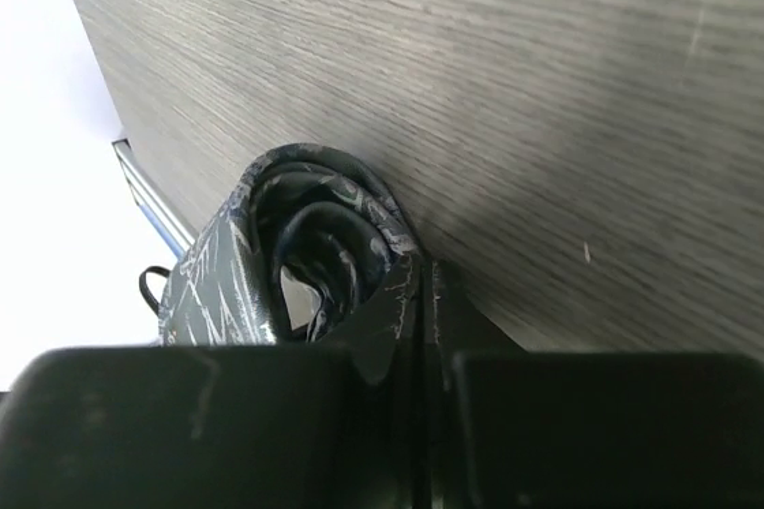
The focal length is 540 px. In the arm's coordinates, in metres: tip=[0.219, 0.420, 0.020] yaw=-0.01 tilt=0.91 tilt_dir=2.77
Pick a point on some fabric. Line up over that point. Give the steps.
Fabric: at (309, 220)
Going straight down, the gripper lands at: (427, 267)
Gap right in the picture: about -0.024 m
Gap up in the picture: about 0.014 m
Picture right, in the arm's axes = (cos(yaw), sin(yaw)) = (cos(-0.01), sin(-0.01)) = (1.000, -0.010)
Picture up, in the arm's axes = (-sin(yaw), cos(yaw)) = (0.010, 1.000)
Move = gap right * picture right + gap up * picture up = -0.024 * (1.000, -0.010) + 0.014 * (0.010, 1.000) = (-0.024, 0.014) m
Goal = tip + move = (0.219, 0.420) + (-0.024, 0.014) = (0.195, 0.434) m
Distance to move = sqrt((-0.024)^2 + 0.014^2) = 0.028 m
Lined up before the move (within 0.02 m)? 0.028 >= 0.02, so no
